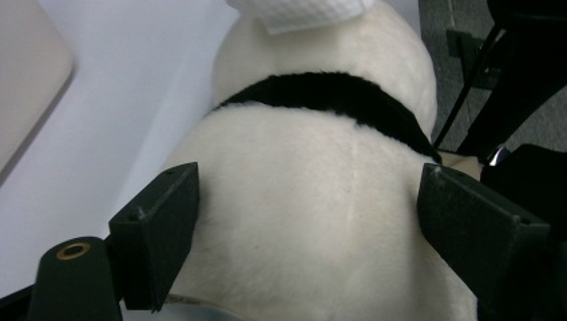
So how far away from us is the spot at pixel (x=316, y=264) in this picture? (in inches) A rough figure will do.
3 inches
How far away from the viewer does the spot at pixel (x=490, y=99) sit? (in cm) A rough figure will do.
44 centimeters
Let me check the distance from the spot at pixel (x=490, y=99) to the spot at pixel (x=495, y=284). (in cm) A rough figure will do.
47 centimeters
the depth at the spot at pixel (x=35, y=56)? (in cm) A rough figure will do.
21 centimeters
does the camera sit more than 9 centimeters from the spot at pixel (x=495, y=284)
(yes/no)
no
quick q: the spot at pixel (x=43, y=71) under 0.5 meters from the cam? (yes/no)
yes
